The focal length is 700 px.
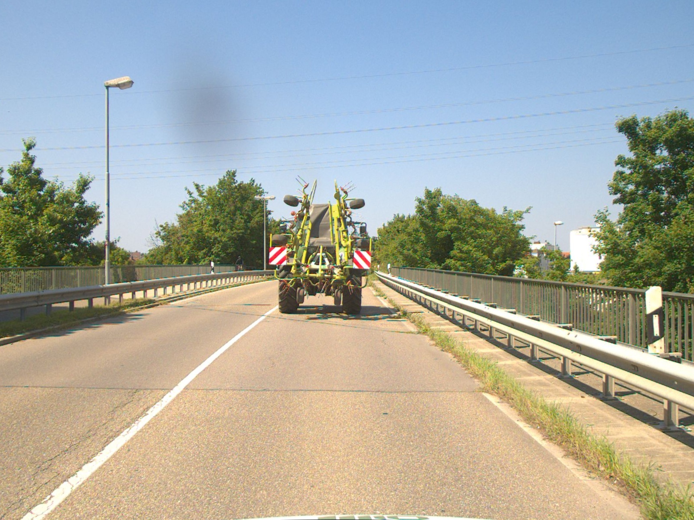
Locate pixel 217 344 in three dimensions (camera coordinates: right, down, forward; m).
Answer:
(-2.30, 1.43, 12.40)

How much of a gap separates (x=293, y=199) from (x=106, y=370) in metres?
8.84

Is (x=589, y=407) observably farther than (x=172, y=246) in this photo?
No

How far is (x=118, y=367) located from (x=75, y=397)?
6.58ft

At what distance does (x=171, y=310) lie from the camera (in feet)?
65.5

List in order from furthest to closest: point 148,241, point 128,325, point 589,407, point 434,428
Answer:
point 148,241 → point 128,325 → point 589,407 → point 434,428

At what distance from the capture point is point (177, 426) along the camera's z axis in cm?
649

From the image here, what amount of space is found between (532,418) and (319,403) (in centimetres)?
222

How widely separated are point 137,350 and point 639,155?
2817cm

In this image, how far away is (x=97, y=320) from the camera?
16252mm

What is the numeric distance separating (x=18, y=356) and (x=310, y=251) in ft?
31.8

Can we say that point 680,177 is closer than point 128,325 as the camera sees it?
No

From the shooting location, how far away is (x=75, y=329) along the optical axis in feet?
48.4

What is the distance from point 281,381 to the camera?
8.77m

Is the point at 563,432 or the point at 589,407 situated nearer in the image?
the point at 563,432

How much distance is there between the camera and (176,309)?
20.9m

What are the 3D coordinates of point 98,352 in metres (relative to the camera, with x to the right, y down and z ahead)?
(-4.04, 1.43, 11.33)

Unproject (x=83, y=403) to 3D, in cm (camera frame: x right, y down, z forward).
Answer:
(-283, 147, 749)

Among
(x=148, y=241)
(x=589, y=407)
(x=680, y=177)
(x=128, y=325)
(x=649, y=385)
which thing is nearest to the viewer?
(x=649, y=385)

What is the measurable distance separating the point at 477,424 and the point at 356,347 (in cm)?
557

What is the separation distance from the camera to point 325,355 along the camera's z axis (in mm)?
11046

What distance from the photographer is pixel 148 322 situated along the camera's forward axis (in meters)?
16.8

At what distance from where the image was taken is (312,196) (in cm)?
1775
